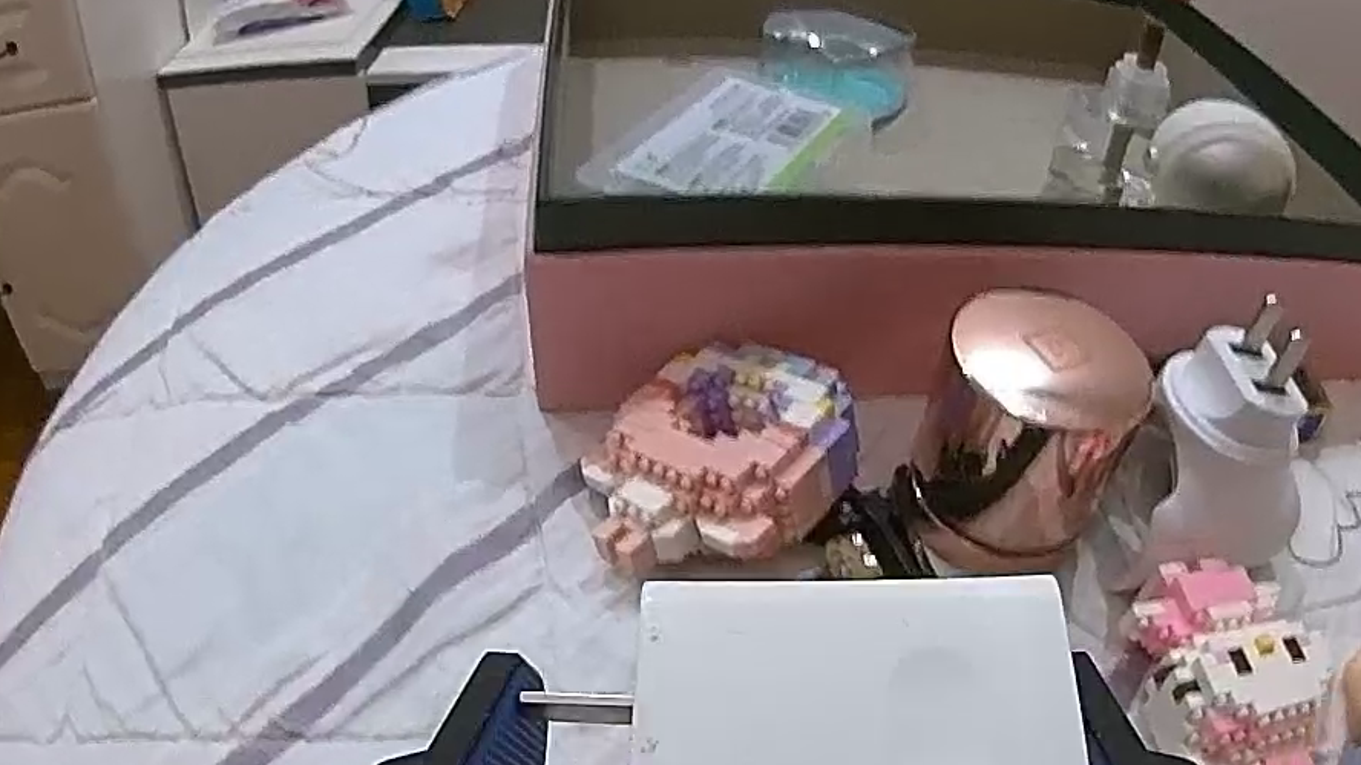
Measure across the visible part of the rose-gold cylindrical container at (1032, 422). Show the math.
Physical size ~ 4.2 cm
Edge pixels: (928, 404), (1115, 465)
Size in pixels = sqrt((1115 - 928)**2 + (465 - 404)**2) = 197 px
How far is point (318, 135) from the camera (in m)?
1.078
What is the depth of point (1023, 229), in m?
0.219
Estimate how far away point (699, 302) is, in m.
0.216
